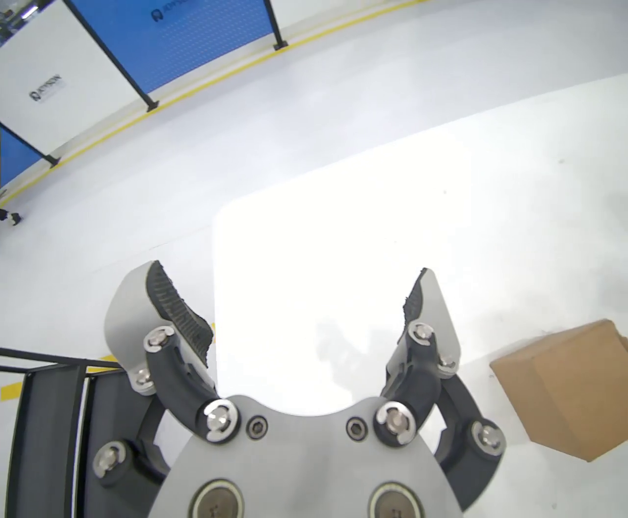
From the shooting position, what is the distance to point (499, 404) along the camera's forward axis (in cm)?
22.7

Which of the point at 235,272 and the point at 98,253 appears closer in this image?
the point at 235,272

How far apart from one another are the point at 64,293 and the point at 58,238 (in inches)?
24.09

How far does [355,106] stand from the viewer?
1.503 meters

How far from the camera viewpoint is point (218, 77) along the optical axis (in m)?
2.157

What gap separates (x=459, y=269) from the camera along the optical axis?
29.3 cm

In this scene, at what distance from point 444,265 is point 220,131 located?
6.511ft

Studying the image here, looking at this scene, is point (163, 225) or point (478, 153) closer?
point (478, 153)

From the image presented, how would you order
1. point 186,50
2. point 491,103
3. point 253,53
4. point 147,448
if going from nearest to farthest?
1. point 147,448
2. point 491,103
3. point 186,50
4. point 253,53

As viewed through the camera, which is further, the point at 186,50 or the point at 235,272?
the point at 186,50

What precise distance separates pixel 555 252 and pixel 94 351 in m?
1.886

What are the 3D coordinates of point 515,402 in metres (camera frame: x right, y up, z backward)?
(0.207, -0.136, -0.213)

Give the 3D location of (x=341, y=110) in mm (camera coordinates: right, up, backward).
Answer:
(246, 1015, -1526)

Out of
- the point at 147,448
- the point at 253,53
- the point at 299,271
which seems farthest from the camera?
the point at 253,53

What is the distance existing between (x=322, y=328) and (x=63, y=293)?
82.30 inches

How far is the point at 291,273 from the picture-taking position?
0.349m

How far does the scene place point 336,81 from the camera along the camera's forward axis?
1.666 meters

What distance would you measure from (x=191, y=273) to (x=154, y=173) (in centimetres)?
104.8

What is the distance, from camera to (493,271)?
28.2 centimetres

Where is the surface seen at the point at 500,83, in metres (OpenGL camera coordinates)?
(1.163, 1.072, -1.277)

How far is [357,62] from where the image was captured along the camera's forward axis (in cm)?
170.7

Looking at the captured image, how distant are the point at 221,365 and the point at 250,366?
45 mm

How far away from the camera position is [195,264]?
133.0 cm
